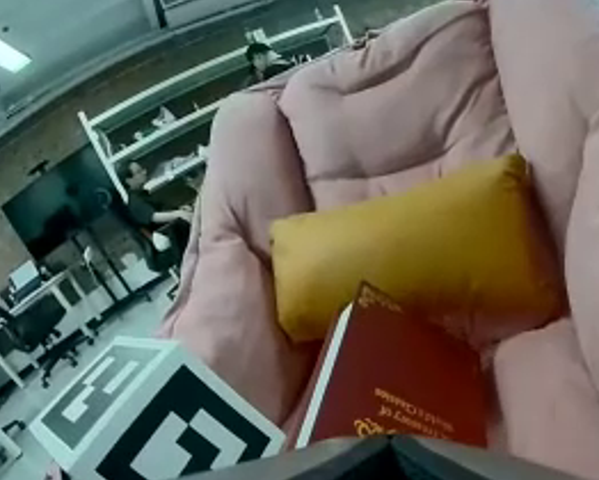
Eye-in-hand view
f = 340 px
Prompt: Give me the depth of the cushion at 421,248.
(A) 0.36m (B) 0.69m
Response: (A)

Prompt: Give me the depth of the spot at 88,204.
(A) 1.71m (B) 0.38m (C) 0.80m (D) 3.63m
Response: (D)

Prompt: Give me the depth of the spot at 357,266.
(A) 0.39m (B) 0.18m
Response: (A)

Prompt: Give me the depth of the spot at 124,330.
(A) 5.78m (B) 1.97m (C) 3.37m
Response: (C)

Prompt: Give me the depth of the spot at 156,72.
(A) 0.88m (B) 3.90m (C) 2.38m (D) 1.45m
Response: (B)

Prompt: Give me the depth of the spot at 412,195.
(A) 0.63m (B) 0.39m
Response: (B)

Prompt: The spot at 156,72 is how far from the cushion at 421,248?
(A) 2.83m (B) 4.43m (C) 1.81m
Response: (B)

